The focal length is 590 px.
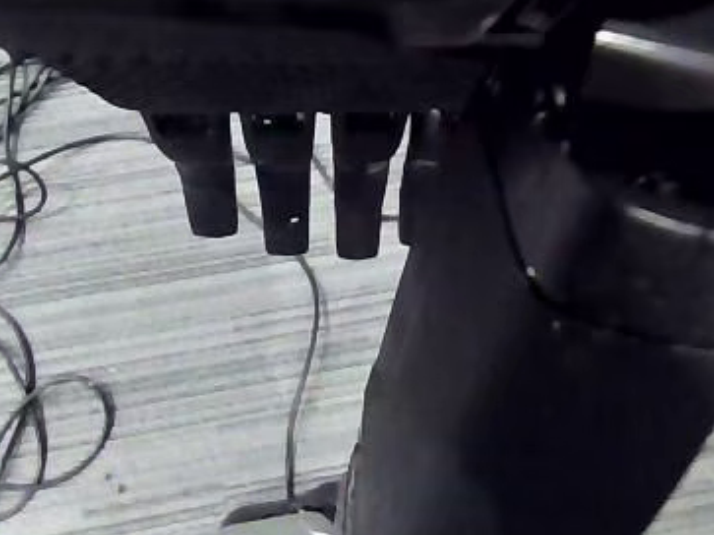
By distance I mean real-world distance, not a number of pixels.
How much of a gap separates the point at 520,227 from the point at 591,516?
0.114 feet

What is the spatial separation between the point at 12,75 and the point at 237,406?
48.5 cm

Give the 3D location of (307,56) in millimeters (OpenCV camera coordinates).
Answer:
(-5, -19, 56)

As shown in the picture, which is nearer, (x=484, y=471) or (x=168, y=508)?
(x=484, y=471)

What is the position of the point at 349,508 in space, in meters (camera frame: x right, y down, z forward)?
(-0.002, 0.045, 0.108)

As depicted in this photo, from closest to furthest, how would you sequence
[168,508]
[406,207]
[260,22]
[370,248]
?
[260,22]
[406,207]
[370,248]
[168,508]

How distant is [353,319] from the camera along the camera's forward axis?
25.14 inches

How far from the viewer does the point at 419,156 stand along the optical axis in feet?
0.34

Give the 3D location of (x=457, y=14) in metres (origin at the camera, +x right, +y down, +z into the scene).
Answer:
(0.008, -0.020, 0.048)

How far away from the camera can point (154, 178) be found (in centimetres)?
68.7

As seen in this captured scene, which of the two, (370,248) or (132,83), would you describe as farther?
(370,248)

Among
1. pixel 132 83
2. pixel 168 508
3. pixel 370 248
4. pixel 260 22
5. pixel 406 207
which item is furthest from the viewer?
pixel 168 508

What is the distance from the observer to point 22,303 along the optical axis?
2.080 ft

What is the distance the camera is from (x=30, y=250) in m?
0.65

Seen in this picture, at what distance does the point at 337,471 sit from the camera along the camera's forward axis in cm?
58.5

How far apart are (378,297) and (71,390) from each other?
1.087ft

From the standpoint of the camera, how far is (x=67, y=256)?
65.3 cm

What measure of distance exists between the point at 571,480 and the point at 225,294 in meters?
0.61

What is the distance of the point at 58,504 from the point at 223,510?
0.524 ft

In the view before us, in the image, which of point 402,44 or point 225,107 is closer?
point 402,44

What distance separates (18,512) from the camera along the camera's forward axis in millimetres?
568

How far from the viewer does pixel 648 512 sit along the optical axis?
0.06m

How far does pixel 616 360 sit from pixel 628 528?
0.03 meters
